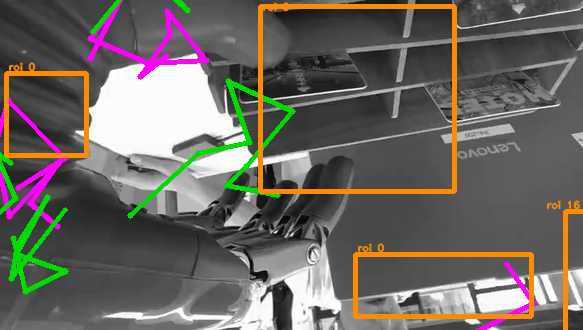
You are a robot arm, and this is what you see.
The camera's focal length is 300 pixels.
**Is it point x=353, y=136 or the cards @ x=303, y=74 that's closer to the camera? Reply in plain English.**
The cards @ x=303, y=74, I think.

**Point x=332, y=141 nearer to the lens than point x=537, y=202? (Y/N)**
Y

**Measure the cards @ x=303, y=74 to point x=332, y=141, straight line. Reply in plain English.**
roughly 7 cm

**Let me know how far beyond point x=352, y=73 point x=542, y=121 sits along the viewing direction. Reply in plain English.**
Something like 18 cm.

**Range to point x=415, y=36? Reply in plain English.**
The depth is 15 cm.

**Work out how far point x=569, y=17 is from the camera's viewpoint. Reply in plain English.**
Point x=569, y=17 sits about 15 cm away.

